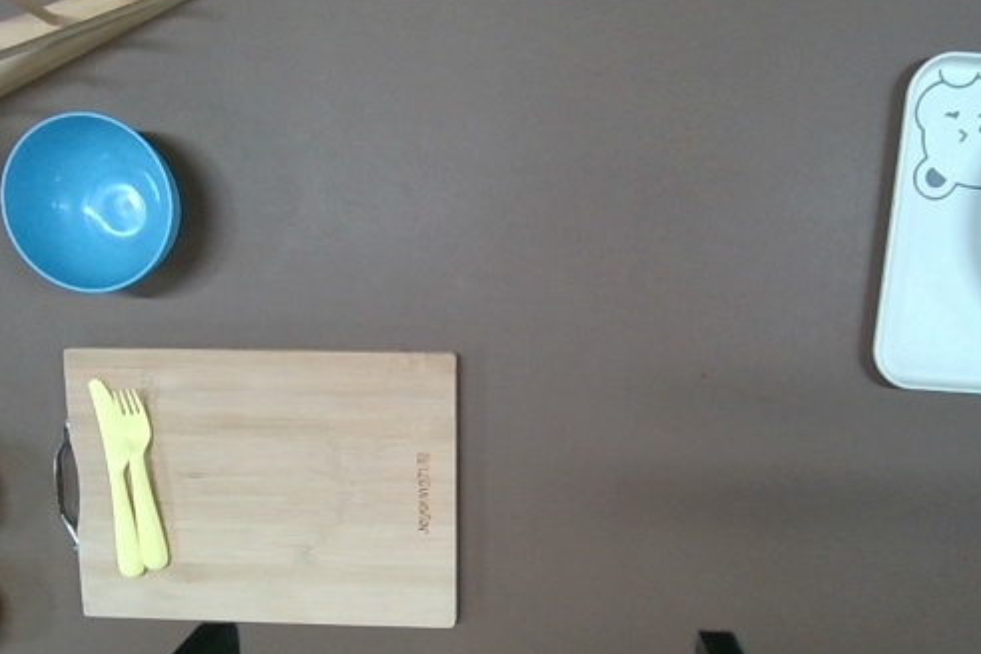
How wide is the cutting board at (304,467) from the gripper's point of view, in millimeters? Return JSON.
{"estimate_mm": 324}

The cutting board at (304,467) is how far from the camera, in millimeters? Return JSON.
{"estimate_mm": 651}

